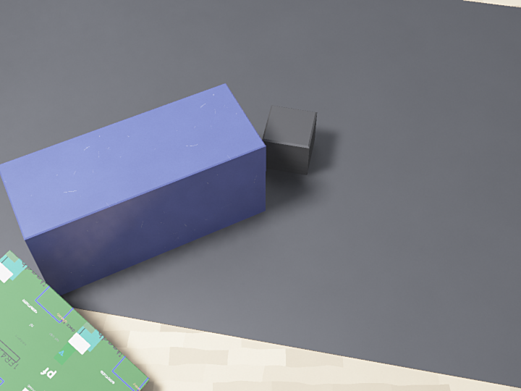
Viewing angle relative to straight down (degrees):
35 deg
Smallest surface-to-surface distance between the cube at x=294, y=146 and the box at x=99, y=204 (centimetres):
1.6 centimetres
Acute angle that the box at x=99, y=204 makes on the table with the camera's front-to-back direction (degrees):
64 deg
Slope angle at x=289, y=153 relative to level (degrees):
90 deg
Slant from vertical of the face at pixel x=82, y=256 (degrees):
0 deg
